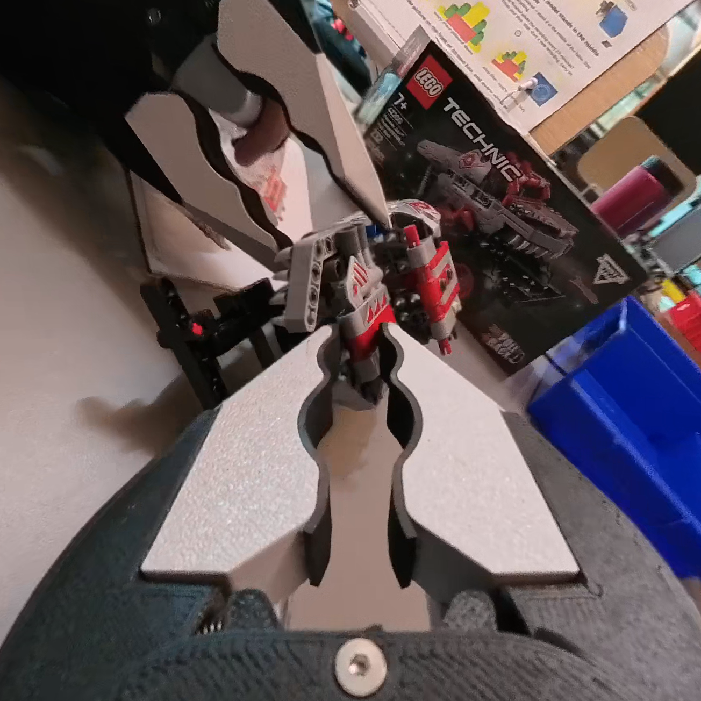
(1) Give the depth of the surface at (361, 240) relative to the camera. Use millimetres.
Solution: 154 millimetres
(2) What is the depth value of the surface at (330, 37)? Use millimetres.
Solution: 1515 millimetres
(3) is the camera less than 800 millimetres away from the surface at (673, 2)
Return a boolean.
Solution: true
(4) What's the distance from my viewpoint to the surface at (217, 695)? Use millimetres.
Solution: 46 millimetres
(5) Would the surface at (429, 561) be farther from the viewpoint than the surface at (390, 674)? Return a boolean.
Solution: true
